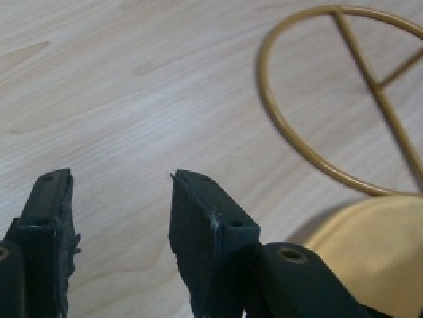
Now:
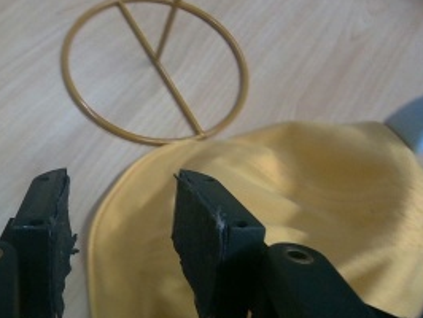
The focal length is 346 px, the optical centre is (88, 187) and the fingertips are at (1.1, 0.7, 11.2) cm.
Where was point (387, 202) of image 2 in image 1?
out of view
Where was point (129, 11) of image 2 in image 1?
[348, 24]
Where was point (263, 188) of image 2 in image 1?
out of view
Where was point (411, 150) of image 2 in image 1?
out of view
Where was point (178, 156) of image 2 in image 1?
[420, 218]
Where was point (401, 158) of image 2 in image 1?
out of view
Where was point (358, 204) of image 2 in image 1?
out of view
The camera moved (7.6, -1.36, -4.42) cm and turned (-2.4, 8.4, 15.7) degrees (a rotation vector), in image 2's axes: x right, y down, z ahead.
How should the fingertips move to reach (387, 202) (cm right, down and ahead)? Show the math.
Match in image 1: out of view, so can't triangulate
Estimated depth ≈ 12.0 cm
Right of the camera = (x − centre x) × depth / focal length = (387 − 88) × 12.0 / 346 = 10.4 cm
Down from the camera = (y − centre y) × depth / focal length = (202 − 187) × 12.0 / 346 = 0.5 cm
Offset = (right, down, depth) − fingertips = (10.4, 0.5, 12.0) − (1.1, 0.7, 11.2) = (9.3, -0.2, 0.8) cm
Between the fingers? no
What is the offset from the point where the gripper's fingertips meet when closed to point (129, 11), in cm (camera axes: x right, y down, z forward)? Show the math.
Match in image 1: (348, 24)
Lens distortion: small
Corrected for the turn = (348, 24) rotated by (2.4, -8.4, -15.7) degrees = (231, -34)
Parallax in x = 231 − 129 = 102 px
Pixels from centre = 231 − 88 = 143 px
Depth = (focal length × move right − pixels from centre × move ahead) / parallax = (346 × 7.6 − 143 × (-4.42)) / 102 = (2629.6 − (-632.06)) / 102 = 3261.66 / 102 = 32.0 cm
Right of the camera = (x − centre x) × depth / focal length = (129 − 88) × 32.0 / 346 = 3.8 cm
Down from the camera = (y − centre y) × depth / focal length = (11 − 187) × 32.0 / 346 = -16.3 cm
Offset = (right, down, depth) − fingertips = (3.8, -16.3, 32.0) − (1.1, 0.7, 11.2) = (2.7, -17.0, 20.8) cm
Between the fingers? no
